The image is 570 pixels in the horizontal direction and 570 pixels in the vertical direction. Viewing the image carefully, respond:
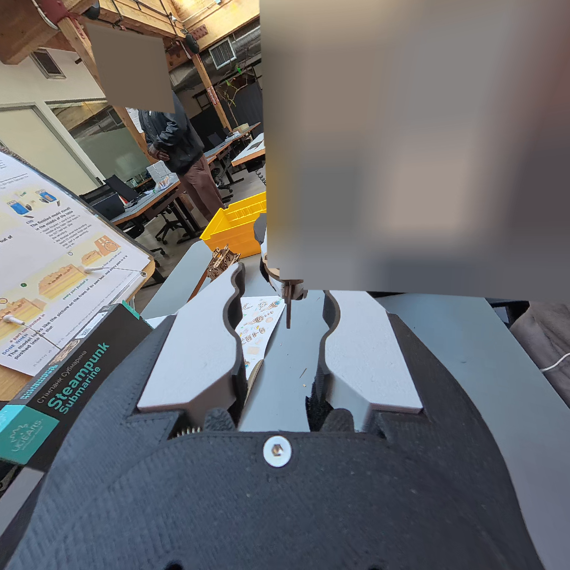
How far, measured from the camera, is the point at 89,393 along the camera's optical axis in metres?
0.297

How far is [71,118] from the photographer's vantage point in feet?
14.460

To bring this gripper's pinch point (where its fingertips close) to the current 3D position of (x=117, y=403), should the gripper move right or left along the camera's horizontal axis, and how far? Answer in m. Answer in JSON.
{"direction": "left", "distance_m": 0.044}

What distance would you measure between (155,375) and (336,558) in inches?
2.33

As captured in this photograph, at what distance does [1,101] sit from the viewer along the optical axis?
3387 millimetres

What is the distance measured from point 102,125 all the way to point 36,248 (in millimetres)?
6594

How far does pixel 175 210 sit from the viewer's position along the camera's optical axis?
3.175 meters

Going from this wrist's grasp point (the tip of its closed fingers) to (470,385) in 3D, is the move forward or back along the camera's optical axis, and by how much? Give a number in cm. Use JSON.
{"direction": "forward", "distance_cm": 11.8}

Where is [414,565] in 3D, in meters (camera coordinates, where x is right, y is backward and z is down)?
(0.020, -0.037, 0.043)

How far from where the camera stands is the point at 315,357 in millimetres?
368

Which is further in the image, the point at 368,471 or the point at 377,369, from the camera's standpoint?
the point at 377,369

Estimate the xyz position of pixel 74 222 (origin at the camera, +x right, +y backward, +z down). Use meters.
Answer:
(-0.397, -0.451, -0.118)

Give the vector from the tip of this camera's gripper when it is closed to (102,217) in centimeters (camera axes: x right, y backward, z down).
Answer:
(-38.1, -34.7, -12.7)

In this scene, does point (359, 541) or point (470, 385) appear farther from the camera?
point (470, 385)

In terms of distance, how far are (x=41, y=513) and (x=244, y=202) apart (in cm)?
82.2

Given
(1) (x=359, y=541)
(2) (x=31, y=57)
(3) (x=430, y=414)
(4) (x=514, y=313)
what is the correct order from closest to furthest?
(1) (x=359, y=541) → (3) (x=430, y=414) → (4) (x=514, y=313) → (2) (x=31, y=57)

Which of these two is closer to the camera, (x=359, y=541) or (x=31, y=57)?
(x=359, y=541)

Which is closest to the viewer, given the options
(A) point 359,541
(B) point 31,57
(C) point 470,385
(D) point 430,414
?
(A) point 359,541

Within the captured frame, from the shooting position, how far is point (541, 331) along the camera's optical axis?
11.66 inches

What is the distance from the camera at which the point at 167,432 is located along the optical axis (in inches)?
2.25

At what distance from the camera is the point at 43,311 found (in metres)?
0.364

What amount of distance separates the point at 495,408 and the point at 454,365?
0.179 ft

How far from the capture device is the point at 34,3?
120.21 inches

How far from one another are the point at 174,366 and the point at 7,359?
414 millimetres

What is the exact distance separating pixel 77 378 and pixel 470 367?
47.1 centimetres

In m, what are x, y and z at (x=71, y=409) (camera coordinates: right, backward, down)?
(-0.247, -0.278, 0.145)

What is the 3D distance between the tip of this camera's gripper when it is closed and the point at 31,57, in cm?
667.7
